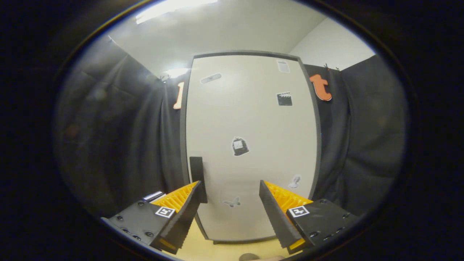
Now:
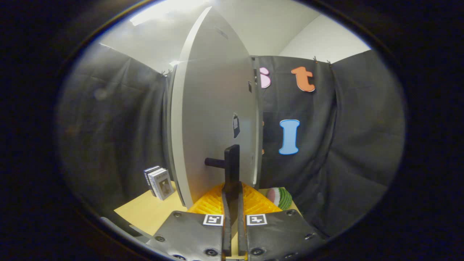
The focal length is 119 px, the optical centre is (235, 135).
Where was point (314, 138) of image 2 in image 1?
[334, 148]
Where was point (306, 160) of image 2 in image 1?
[328, 170]
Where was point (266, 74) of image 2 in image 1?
hidden
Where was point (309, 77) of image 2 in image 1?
[325, 86]
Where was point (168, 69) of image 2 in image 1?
[170, 74]
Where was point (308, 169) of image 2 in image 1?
[328, 179]
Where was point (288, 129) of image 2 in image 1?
hidden
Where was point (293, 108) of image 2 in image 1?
hidden
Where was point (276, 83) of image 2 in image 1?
hidden
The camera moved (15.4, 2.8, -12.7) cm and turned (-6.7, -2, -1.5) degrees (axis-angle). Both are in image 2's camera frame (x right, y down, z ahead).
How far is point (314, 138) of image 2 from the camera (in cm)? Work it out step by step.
Same point in image 1: (334, 148)
Lens distortion: too large to triangulate
Estimated depth: about 75.3 cm
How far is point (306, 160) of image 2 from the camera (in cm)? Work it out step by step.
Same point in image 1: (328, 170)
Lens distortion: too large to triangulate
Estimated depth: about 79.1 cm
